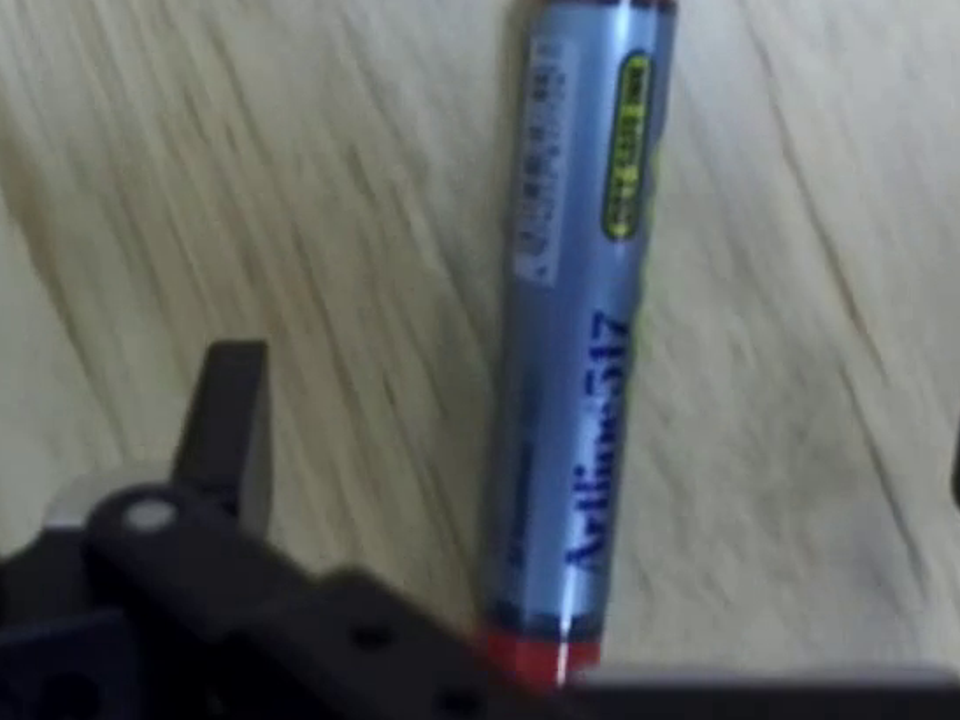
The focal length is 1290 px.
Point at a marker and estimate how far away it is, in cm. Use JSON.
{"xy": [597, 65], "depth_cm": 16.4}
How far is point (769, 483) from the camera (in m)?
0.192
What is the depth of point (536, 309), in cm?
17.1
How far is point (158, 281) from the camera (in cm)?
18.3
